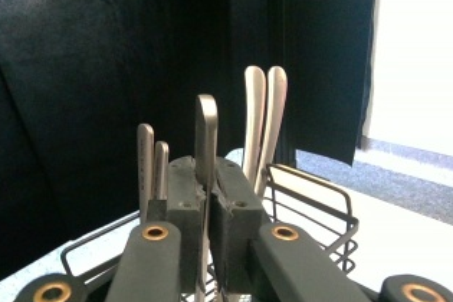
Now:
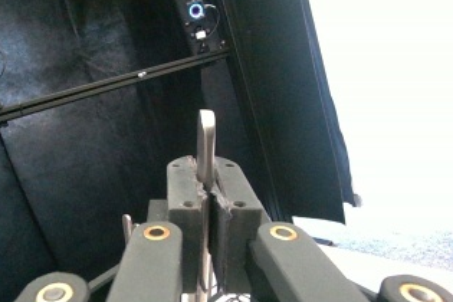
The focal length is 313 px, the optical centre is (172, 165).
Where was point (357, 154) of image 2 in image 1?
[380, 93]
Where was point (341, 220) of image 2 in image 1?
[348, 162]
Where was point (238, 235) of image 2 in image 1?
on the gripper
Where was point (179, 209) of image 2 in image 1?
on the gripper
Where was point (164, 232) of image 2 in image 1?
on the gripper
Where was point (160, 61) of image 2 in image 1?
out of view
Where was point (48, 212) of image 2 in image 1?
[32, 106]
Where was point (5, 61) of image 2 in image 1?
out of view
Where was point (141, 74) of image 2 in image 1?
out of view
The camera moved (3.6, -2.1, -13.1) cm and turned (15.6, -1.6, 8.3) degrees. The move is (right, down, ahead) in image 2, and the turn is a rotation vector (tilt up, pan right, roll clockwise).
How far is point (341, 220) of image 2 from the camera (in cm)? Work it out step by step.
Same point in image 1: (348, 162)
Lens distortion: small
Without the rotation = (348, 162) rotated by (-15.6, 1.6, -8.3) degrees = (368, 222)
Shift in x = 368 − 341 = 27 px
Pixels from centre = 368 − 172 = 196 px
Depth = (focal length × move right − pixels from centre × move ahead) / shift = (313 × 3.6 − 196 × (-13.1)) / 27 = (1126.8 − (-2567.6)) / 27 = 3694.4 / 27 = 136.8 cm
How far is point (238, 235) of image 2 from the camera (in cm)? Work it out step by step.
Same point in image 1: it moves with the camera, so can't triangulate
Estimated depth ≈ 8.2 cm
